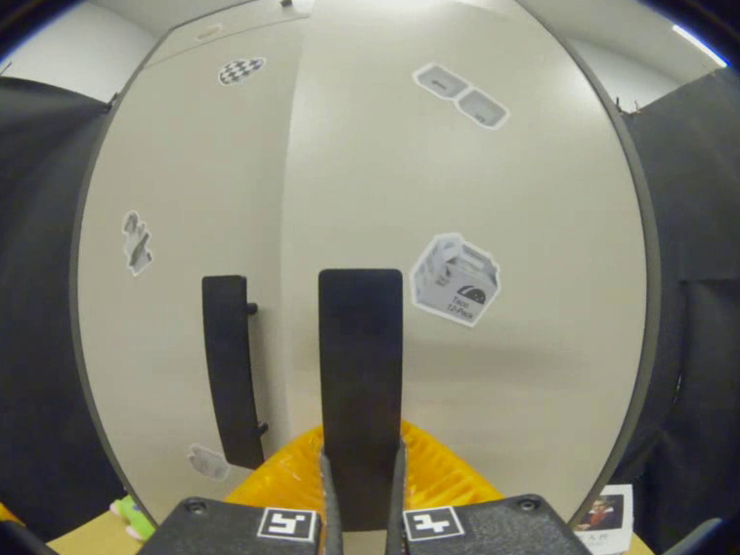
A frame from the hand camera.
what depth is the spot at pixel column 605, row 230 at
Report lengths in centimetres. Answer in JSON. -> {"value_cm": 14.6}
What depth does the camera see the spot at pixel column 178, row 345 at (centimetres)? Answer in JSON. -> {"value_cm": 20.5}
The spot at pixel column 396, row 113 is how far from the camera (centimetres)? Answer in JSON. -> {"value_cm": 15.4}
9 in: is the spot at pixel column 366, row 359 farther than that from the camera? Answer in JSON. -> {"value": false}
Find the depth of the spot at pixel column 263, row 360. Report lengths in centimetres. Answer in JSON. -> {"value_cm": 19.9}
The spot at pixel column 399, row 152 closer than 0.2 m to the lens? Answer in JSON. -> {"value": true}
